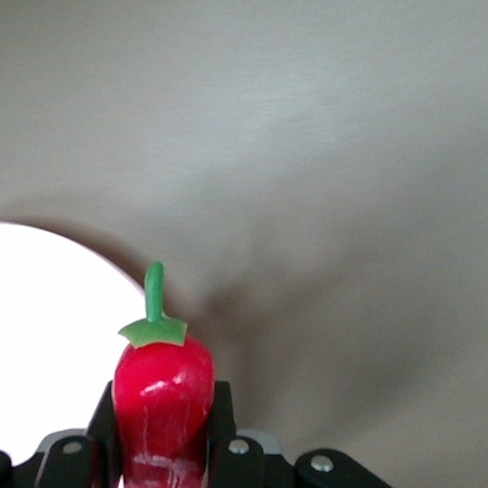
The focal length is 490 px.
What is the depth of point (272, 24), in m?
0.230
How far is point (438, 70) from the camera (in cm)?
22.2
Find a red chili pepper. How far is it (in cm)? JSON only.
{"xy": [162, 390], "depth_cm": 12.8}
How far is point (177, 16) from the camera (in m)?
0.236
